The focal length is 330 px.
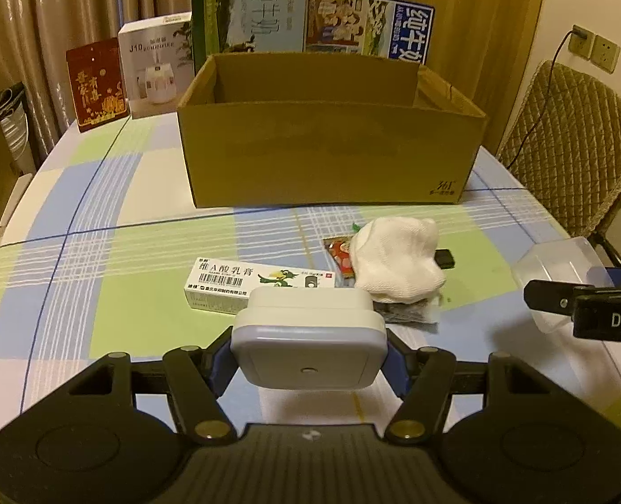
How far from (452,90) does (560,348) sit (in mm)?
344

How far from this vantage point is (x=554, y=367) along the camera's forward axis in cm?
24.8

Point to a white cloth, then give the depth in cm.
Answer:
(395, 255), 26.7 cm

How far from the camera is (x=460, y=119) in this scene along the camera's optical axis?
316 mm

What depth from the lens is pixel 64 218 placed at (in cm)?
35.0

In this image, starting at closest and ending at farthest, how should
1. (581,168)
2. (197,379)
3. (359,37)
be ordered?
(197,379) < (359,37) < (581,168)

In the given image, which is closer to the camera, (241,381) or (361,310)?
(361,310)

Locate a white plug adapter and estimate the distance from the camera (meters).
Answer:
(308,349), 0.116 meters

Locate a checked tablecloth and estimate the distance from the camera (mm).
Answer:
(118,300), 279 mm

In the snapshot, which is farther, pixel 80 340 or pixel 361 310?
pixel 80 340

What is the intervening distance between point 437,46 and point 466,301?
2.367 feet

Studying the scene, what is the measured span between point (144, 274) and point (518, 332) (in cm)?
37.7

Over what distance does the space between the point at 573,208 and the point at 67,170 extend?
1.128 meters

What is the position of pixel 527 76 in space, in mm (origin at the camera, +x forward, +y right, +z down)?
(795, 695, -566)

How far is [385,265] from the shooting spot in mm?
262

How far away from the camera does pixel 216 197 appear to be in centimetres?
36.4

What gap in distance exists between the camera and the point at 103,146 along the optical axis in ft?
1.552

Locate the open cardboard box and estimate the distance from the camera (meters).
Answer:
(328, 162), 0.346 meters

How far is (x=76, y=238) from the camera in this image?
32.8 centimetres

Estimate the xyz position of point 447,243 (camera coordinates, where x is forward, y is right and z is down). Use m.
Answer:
(0.361, 0.157, -0.010)

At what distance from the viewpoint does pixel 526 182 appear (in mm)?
837
